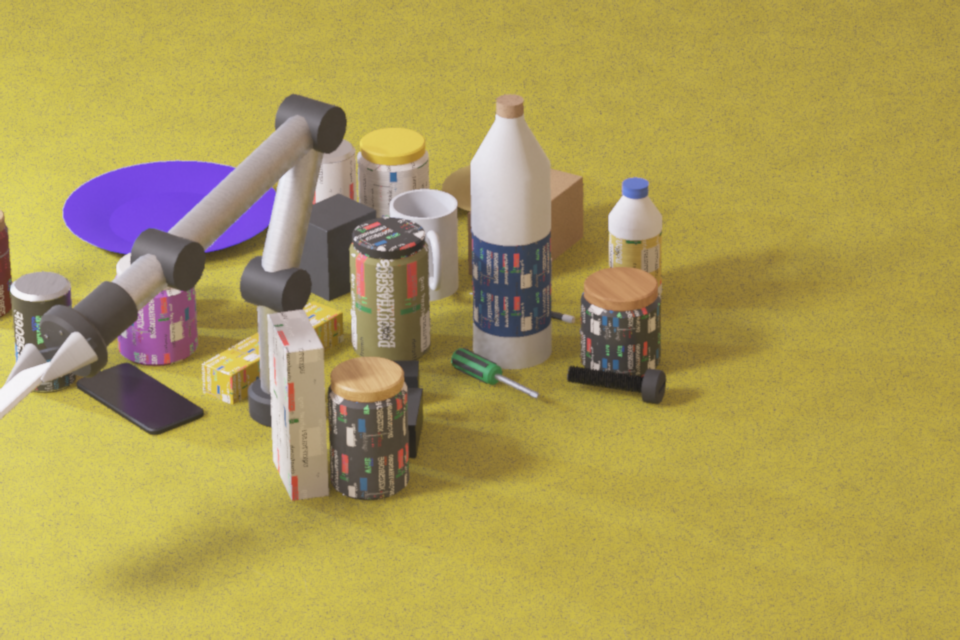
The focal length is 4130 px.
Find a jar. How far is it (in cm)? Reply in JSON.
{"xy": [621, 321], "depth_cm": 455.2}
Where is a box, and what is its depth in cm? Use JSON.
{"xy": [298, 404], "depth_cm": 431.5}
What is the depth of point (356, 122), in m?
5.202
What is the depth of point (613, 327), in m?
4.557
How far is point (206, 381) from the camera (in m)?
4.567
